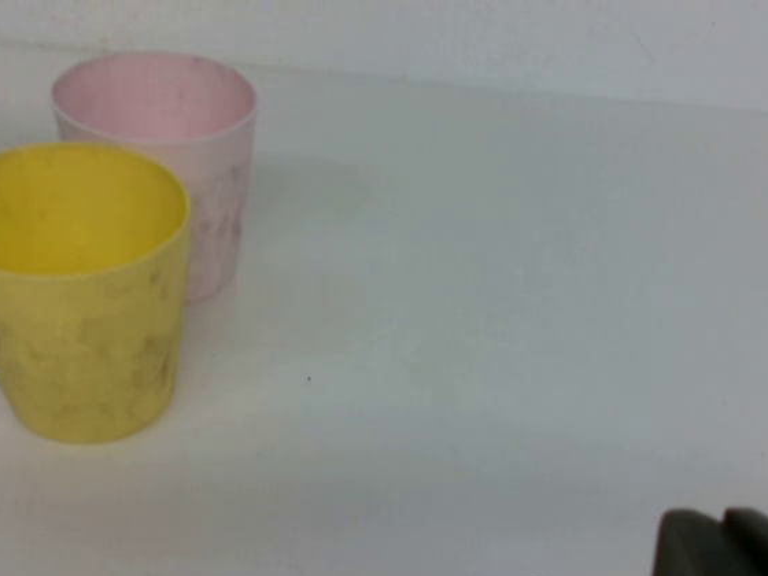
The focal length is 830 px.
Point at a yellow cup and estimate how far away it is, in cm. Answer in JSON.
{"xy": [70, 288], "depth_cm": 23.5}
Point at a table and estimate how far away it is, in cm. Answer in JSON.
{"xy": [498, 274], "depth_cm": 40.2}
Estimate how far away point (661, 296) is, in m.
0.403
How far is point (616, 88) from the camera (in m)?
0.572
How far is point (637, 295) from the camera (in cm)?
40.1
